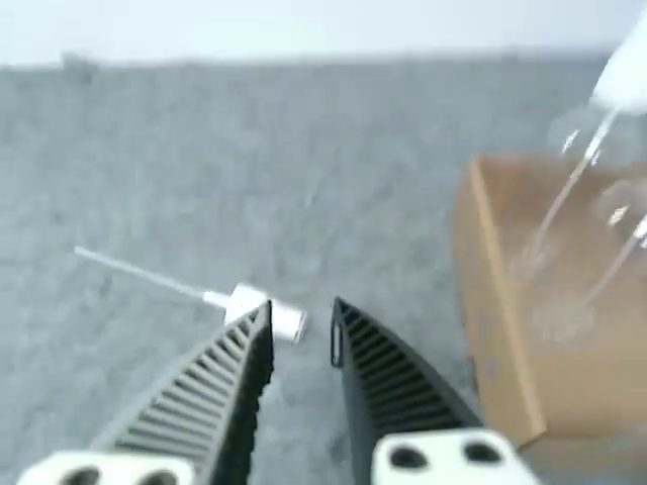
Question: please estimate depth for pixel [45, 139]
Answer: about 39.9 cm

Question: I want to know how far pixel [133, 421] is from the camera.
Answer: about 8.4 cm

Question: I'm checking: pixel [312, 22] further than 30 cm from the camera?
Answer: yep

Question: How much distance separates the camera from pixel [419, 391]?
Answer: about 9.3 cm

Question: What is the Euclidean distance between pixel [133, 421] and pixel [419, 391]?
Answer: about 5.5 cm

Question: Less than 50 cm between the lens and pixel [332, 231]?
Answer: yep

